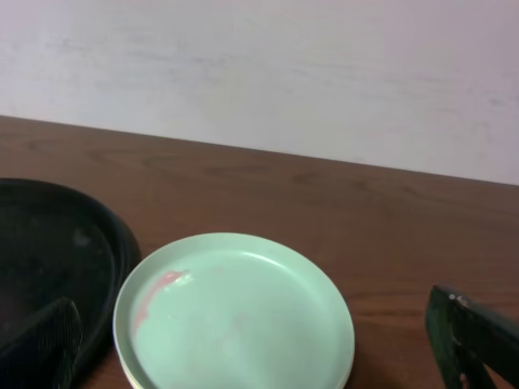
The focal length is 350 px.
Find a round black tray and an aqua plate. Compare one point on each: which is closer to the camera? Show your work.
Round black tray: at (13, 243), depth ≈ 35.9 cm
Aqua plate: at (231, 318), depth ≈ 29.5 cm
Compare the depths: 29.5 < 35.9
Closer: aqua plate
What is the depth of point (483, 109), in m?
0.535
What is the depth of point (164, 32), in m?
0.549
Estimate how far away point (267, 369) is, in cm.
25.8
